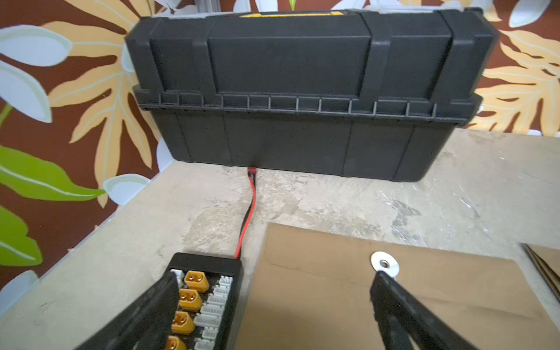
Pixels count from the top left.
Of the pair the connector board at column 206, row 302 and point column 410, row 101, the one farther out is point column 410, row 101.
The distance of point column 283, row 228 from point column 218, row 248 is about 7.3 centimetres.
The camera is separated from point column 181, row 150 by 30.4 centimetres.
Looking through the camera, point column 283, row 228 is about 22.5 centimetres away.
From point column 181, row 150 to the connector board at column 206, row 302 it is 21.6 centimetres.
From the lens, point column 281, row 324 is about 15.5 centimetres away.
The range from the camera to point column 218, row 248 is 21.0 centimetres.
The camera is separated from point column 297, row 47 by 20.0 centimetres.
